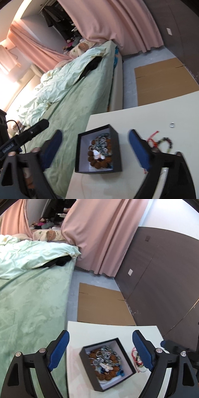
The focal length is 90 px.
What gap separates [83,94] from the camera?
1.766ft

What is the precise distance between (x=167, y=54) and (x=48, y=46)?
88.06 inches

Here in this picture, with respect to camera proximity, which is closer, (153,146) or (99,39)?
(153,146)

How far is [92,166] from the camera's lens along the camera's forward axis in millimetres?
205

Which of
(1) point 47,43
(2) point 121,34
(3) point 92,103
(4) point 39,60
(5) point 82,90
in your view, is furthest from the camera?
(4) point 39,60

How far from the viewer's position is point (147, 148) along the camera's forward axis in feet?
0.222

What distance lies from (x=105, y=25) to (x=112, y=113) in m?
1.405

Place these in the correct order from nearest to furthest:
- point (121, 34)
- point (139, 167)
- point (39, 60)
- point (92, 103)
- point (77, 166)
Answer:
point (139, 167) → point (77, 166) → point (92, 103) → point (121, 34) → point (39, 60)

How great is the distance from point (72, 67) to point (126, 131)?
98.7 centimetres

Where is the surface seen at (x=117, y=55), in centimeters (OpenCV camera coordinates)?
(24.0, -57.6, 113.4)

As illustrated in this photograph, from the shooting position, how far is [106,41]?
4.223 feet

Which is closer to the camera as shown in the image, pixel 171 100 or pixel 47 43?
pixel 171 100

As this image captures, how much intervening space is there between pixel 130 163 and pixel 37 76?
257.1 centimetres

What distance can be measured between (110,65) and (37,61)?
1959mm

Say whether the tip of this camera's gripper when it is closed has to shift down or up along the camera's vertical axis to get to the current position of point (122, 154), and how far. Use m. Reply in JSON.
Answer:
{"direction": "down", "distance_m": 0.093}

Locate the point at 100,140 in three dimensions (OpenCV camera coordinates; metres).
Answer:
(0.005, 0.109, 0.236)

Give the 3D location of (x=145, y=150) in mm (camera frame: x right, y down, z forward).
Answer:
(41, 43, 67)

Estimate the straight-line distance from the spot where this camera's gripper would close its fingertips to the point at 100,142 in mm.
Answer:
126

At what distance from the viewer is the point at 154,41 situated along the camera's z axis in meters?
1.076

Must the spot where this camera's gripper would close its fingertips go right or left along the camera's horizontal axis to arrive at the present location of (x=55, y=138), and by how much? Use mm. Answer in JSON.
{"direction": "left", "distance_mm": 41}

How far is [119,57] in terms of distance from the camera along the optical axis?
3.996 ft

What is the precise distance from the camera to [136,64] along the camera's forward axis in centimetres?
125.6

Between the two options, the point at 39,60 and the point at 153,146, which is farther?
the point at 39,60

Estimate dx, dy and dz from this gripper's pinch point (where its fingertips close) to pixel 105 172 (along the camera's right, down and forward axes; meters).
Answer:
(0.020, 0.105, 0.026)

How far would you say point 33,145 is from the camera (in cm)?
48.4

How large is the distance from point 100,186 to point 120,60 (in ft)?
4.454

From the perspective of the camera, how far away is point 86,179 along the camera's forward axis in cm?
19.5
